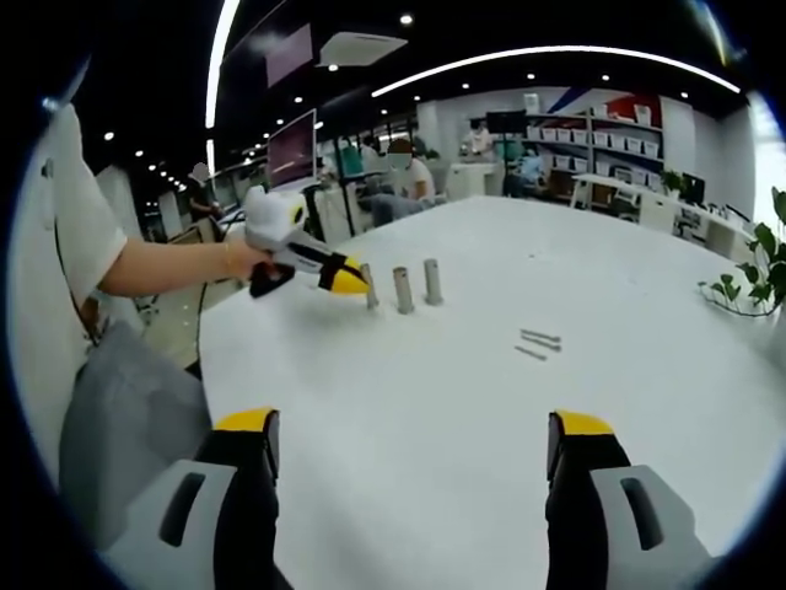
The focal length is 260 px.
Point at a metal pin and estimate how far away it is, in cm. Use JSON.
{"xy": [399, 273], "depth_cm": 33.5}
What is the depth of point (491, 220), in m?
0.727
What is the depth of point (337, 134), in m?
1.694
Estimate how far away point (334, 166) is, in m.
1.829
